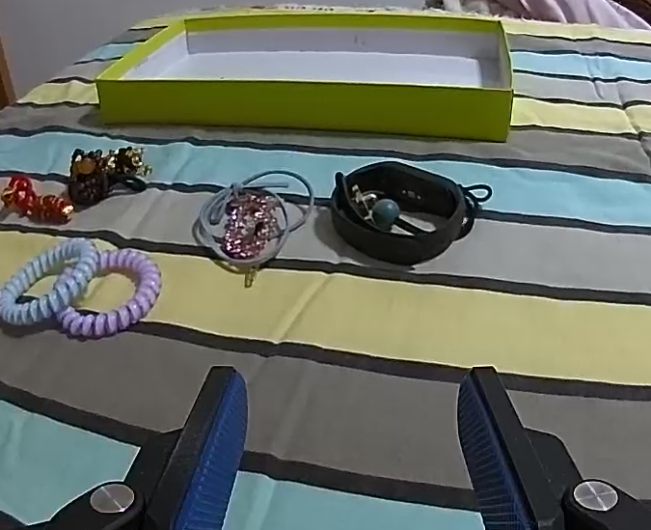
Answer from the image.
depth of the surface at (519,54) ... 45.7 cm
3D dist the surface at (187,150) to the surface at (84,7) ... 120.0 cm
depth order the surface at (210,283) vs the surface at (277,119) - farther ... the surface at (277,119)
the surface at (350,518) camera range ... 16.3 cm
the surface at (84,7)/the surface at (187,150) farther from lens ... the surface at (84,7)
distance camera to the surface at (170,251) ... 27.6 cm
